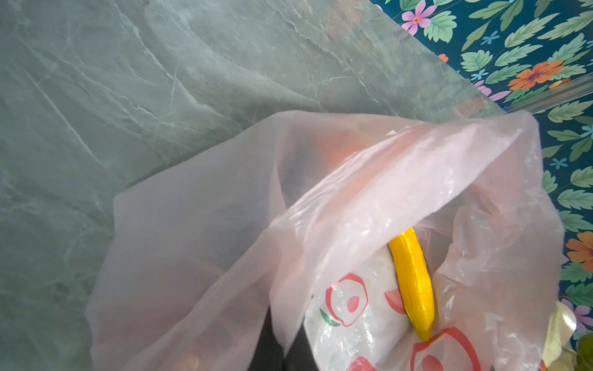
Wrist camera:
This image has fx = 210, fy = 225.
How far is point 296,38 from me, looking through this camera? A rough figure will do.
approximately 24 cm
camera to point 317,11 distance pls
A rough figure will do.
approximately 27 cm
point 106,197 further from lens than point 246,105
no
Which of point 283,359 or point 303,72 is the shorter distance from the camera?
point 283,359
